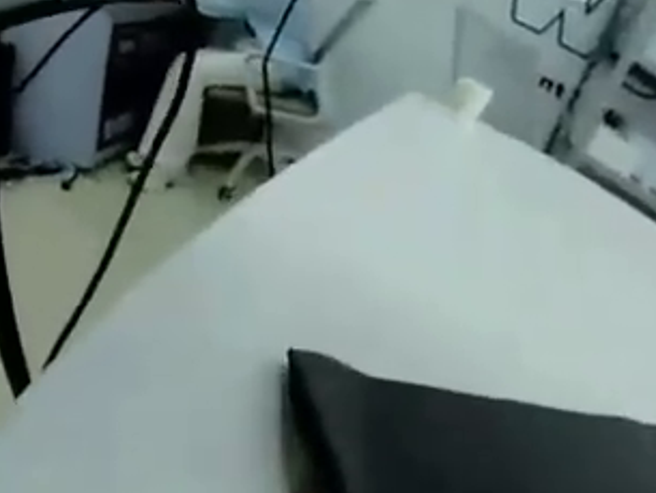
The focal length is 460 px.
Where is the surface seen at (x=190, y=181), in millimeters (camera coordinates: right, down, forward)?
(-635, -315, 2052)

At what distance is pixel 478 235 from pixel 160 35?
1833 mm

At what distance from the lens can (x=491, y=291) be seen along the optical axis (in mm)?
307

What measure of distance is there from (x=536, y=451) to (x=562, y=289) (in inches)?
8.37

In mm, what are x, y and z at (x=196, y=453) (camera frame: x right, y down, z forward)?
(-48, 71, 146)

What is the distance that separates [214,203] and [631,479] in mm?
1902

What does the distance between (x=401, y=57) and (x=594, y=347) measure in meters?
2.37

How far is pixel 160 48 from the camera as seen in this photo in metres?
1.77

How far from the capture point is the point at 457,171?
1.736 ft

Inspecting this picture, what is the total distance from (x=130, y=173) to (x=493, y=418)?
6.887ft

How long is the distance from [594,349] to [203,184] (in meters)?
1.97

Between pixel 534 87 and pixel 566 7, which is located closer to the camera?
pixel 534 87

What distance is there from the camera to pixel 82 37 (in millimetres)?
1493

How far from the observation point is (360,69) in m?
2.44

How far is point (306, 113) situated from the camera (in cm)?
184.2

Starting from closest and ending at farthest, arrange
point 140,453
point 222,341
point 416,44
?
point 140,453 → point 222,341 → point 416,44

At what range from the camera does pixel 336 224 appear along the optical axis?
31.7 cm

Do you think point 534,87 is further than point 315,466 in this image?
Yes

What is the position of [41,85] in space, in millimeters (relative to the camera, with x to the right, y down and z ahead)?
(-1226, -757, 1613)

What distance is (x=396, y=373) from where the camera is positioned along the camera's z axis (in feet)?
0.69

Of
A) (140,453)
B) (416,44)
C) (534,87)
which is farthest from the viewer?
(416,44)

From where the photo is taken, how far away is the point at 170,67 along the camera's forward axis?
1904 mm

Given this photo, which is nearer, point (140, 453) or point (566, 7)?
point (140, 453)
